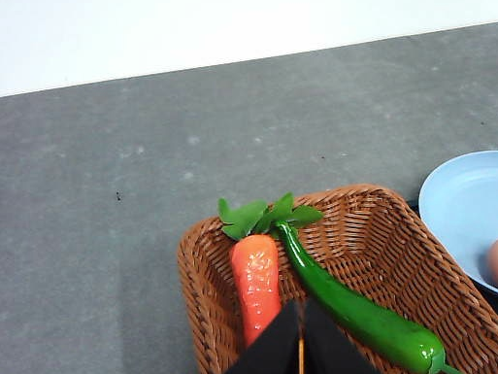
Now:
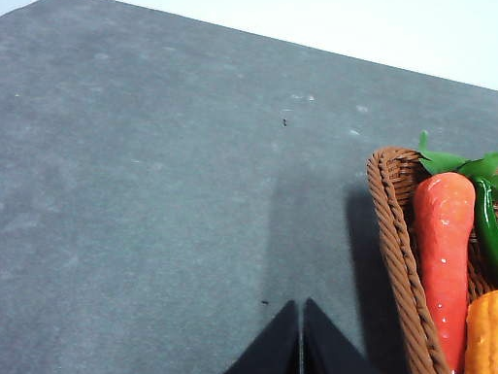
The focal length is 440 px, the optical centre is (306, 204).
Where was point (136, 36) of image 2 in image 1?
out of view
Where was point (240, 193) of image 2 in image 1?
[87, 309]
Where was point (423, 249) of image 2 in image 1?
[243, 317]
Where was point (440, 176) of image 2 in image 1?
[240, 244]
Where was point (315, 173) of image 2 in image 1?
[156, 247]
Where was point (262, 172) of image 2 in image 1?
[105, 272]
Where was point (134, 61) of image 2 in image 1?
out of view
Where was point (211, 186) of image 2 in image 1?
[57, 314]
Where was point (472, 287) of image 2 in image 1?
hidden
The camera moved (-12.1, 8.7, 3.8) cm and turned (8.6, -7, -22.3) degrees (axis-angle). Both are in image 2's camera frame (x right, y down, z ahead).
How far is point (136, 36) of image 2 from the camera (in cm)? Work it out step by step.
Same point in image 1: out of view, so can't triangulate
Depth by eye ≈ 57.0 cm
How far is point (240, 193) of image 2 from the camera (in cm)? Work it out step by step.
Same point in image 1: (87, 309)
Lens distortion: small
Corrected for the turn = (87, 309) rotated by (-8.6, 7, 22.3) degrees = (109, 291)
Shift in x = 109 - 240 = -131 px
Pixels from centre = 109 - 306 = -197 px
Depth = (focal length * move right - pixels from centre * move ahead) / shift = (440 * (-12.1) - (-197) * 3.8) / (-131) = (-5324 - (-748.6)) / (-131) = -4575.4 / (-131) = 34.9 cm
